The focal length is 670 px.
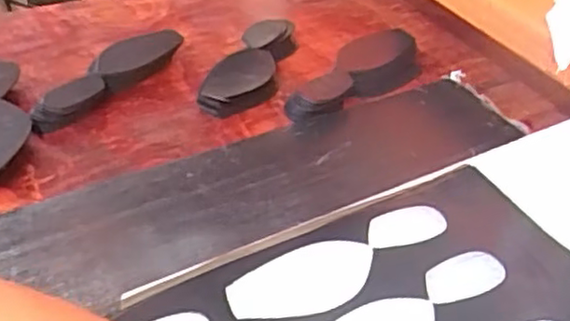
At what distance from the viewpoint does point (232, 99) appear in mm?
727

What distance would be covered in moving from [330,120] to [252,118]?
8.6 cm

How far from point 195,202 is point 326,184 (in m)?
0.124

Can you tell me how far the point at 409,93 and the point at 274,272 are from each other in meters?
0.346

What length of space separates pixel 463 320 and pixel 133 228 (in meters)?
0.289

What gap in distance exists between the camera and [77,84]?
724 mm

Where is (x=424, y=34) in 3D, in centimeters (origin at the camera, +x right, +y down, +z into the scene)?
(18.7, -16.9, 89.4)

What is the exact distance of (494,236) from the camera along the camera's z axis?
1.789 feet

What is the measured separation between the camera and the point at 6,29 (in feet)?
2.870

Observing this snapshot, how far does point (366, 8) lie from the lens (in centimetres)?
95.3

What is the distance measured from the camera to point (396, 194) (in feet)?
1.891

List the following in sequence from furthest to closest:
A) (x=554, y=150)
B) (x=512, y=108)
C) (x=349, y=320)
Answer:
1. (x=512, y=108)
2. (x=554, y=150)
3. (x=349, y=320)

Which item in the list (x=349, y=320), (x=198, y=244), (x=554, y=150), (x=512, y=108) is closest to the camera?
(x=349, y=320)

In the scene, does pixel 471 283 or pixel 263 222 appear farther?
pixel 263 222

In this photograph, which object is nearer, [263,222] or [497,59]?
[263,222]

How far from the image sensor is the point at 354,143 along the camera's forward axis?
0.691m

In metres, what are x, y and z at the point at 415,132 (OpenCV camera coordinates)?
(0.140, -0.030, 0.718)

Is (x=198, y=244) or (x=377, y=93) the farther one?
(x=377, y=93)

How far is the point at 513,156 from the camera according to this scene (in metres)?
0.648

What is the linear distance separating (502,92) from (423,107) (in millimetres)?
114

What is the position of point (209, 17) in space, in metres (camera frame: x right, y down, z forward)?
(-0.103, -0.196, 0.926)

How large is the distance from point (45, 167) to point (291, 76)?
299mm

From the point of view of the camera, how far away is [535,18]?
0.690 metres
